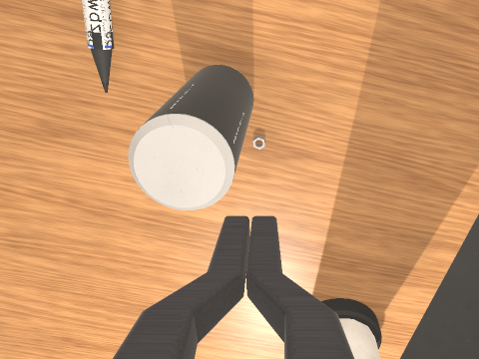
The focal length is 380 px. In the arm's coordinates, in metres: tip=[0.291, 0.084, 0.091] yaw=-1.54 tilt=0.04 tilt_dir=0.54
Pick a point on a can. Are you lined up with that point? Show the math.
Can: pixel (194, 141)
Going straight down, the gripper lands at: (269, 102)
Error right in the picture ≈ -0.029 m
Error up in the picture ≈ 0.019 m, after correcting for the viewing angle (in raw pixels, the point is below the landing spot)
Picture right, in the arm's axes = (cos(yaw), sin(yaw)) = (cos(-1.54), sin(-1.54)) = (0.031, -1.000)
Picture up, in the arm's axes = (-sin(yaw), cos(yaw)) = (1.000, 0.031)
Move = error right × picture right + error up × picture up = -0.029 × (0.031, -1.000) + 0.019 × (1.000, 0.031) = (0.018, 0.030) m
Goal = tip + move = (0.291, 0.084) + (0.018, 0.030) = (0.309, 0.114) m
Distance to move = √(0.018² + 0.030²) = 0.035 m
Lined up (within 0.02 m)? 0.035 ≥ 0.02, so no
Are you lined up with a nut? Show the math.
Nut: pixel (258, 146)
Going straight down, the gripper lands at: (269, 102)
Error right in the picture ≈ -0.008 m
Error up in the picture ≈ -0.037 m
Picture right, in the arm's axes = (cos(yaw), sin(yaw)) = (cos(-1.54), sin(-1.54)) = (0.031, -1.000)
Picture up, in the arm's axes = (-sin(yaw), cos(yaw)) = (1.000, 0.031)
Move = error right × picture right + error up × picture up = -0.008 × (0.031, -1.000) + (-0.037) × (1.000, 0.031) = (-0.037, 0.007) m
Goal = tip + move = (0.291, 0.084) + (-0.037, 0.007) = (0.254, 0.091) m
Distance to move = √((-0.037)² + 0.007²) = 0.038 m
Lined up (within 0.02 m)? 0.038 ≥ 0.02, so no
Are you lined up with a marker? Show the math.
Marker: pixel (100, 36)
Going straight down, the gripper lands at: (269, 102)
Error right in the picture ≈ -0.118 m
Error up in the picture ≈ 0.052 m
Picture right, in the arm's axes = (cos(yaw), sin(yaw)) = (cos(-1.54), sin(-1.54)) = (0.031, -1.000)
Picture up, in the arm's axes = (-sin(yaw), cos(yaw)) = (1.000, 0.031)
Move = error right × picture right + error up × picture up = -0.118 × (0.031, -1.000) + 0.052 × (1.000, 0.031) = (0.048, 0.120) m
Goal = tip + move = (0.291, 0.084) + (0.048, 0.120) = (0.339, 0.204) m
Distance to move = √(0.048² + 0.120²) = 0.129 m
Lined up (within 0.02 m)? 0.129 ≥ 0.02, so no
